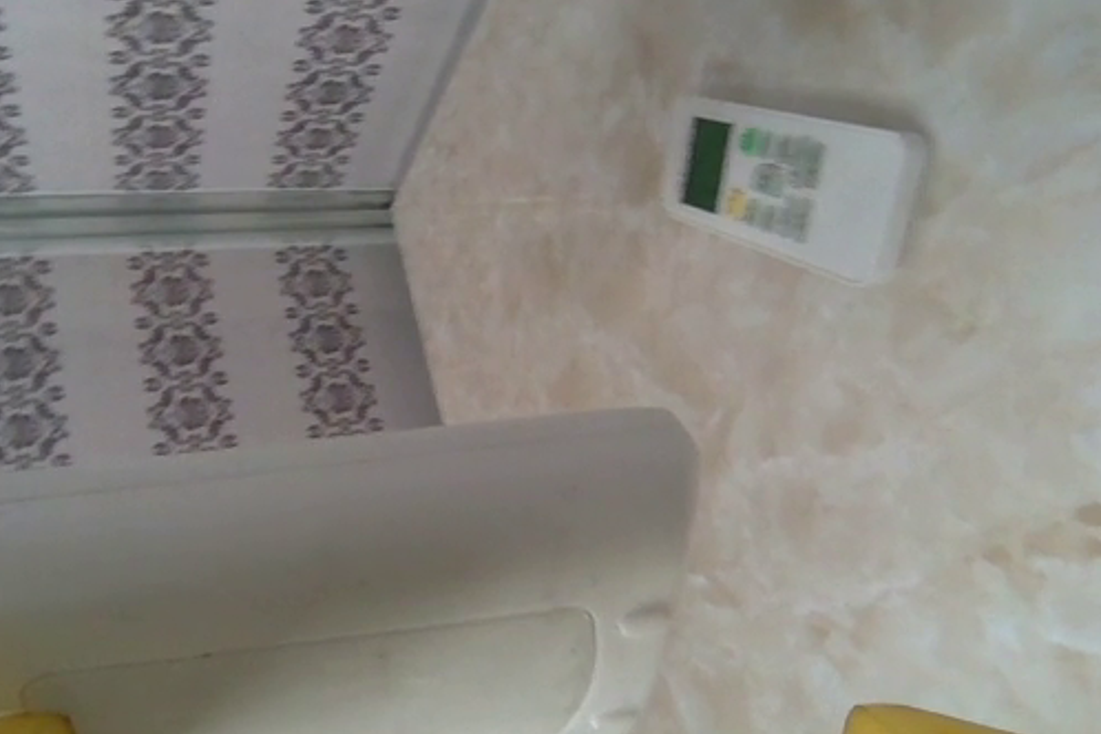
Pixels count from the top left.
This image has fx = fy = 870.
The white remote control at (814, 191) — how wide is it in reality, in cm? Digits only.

5.3

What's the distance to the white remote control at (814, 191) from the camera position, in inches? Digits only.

12.8

